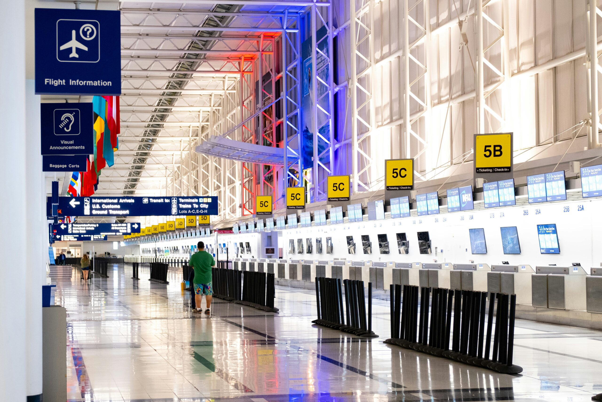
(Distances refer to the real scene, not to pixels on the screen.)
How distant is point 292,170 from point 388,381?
94.1 feet

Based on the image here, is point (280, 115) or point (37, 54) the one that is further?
point (280, 115)

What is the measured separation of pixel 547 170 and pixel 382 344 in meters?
5.82

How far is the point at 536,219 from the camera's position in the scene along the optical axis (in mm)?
15156

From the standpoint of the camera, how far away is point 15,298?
414cm

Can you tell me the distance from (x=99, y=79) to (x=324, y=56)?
24.4m

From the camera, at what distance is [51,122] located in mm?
11031

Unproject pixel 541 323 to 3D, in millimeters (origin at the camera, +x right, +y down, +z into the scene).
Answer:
(4981, 2545, 14453)

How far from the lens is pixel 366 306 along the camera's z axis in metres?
21.1

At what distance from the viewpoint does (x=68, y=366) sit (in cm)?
917

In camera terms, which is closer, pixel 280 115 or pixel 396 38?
pixel 396 38

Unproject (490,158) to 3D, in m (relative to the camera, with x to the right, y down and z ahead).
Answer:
(4.00, -0.89, 14.69)

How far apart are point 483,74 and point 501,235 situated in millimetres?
4296

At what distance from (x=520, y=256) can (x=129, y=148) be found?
56.8 meters

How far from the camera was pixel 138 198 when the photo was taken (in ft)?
111

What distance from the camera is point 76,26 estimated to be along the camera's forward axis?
7.14 m

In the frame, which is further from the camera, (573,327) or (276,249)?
(276,249)

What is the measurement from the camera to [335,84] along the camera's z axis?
99.1 ft

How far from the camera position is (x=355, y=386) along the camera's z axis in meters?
7.51

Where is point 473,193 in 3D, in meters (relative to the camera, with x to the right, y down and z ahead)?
(4.01, -0.18, 16.25)

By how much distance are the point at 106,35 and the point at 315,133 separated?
74.6 feet

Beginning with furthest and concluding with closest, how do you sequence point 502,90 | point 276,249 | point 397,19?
point 276,249 → point 397,19 → point 502,90

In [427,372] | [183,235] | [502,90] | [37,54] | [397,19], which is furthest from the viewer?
[183,235]
